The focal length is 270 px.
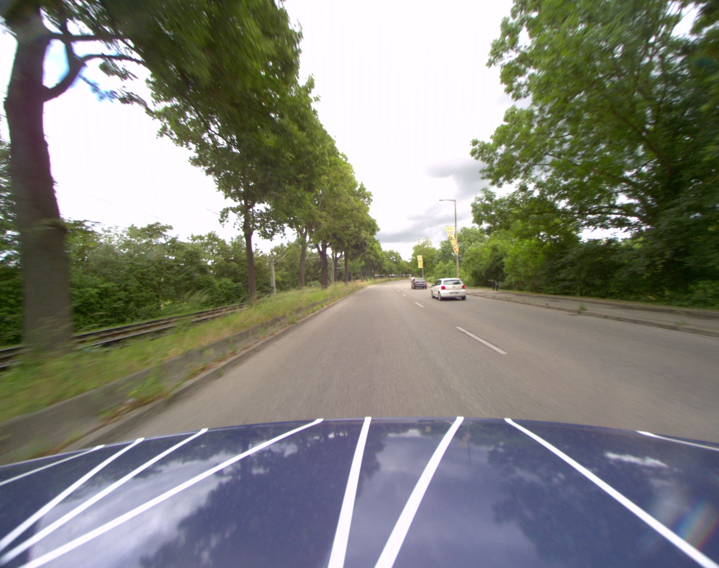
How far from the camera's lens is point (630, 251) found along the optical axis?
11.5 m

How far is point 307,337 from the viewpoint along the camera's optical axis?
8.10 m

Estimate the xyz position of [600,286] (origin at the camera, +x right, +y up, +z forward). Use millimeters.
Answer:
(11662, -131, 12799)

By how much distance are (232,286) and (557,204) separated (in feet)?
105

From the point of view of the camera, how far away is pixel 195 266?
2606cm

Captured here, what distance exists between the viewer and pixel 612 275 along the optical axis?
40.0 feet

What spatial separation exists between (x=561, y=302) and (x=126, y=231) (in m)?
28.7

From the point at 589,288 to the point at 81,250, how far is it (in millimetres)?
18590

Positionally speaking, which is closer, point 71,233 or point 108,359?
point 71,233

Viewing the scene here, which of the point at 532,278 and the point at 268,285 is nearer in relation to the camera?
the point at 532,278

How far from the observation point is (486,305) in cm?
1377

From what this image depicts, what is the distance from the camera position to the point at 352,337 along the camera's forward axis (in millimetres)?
7829

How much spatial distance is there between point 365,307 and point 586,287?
11.4 meters

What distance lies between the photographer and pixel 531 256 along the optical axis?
17759mm

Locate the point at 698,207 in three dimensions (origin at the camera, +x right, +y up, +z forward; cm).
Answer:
(1227, 277, 943)

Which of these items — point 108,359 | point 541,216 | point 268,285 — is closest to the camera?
point 108,359

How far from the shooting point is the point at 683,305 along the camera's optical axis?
9805 millimetres

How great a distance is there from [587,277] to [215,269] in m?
35.7

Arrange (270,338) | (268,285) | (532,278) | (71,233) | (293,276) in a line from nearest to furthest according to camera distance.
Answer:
(71,233), (270,338), (532,278), (268,285), (293,276)

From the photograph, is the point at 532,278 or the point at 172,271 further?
the point at 172,271

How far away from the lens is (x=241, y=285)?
35011 millimetres

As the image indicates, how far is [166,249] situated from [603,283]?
30.1 meters

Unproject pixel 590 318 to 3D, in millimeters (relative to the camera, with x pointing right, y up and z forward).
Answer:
(7967, -1194, 9137)
